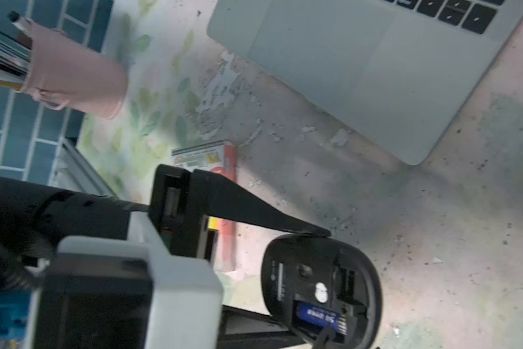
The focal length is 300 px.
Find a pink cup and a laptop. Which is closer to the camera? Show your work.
Pink cup: pixel (74, 77), depth ~ 42.5 cm
Laptop: pixel (380, 28), depth ~ 24.7 cm
Comparison: 24.7 < 42.5
Closer: laptop
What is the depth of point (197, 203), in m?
0.150
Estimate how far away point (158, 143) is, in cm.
42.4
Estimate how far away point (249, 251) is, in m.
0.325
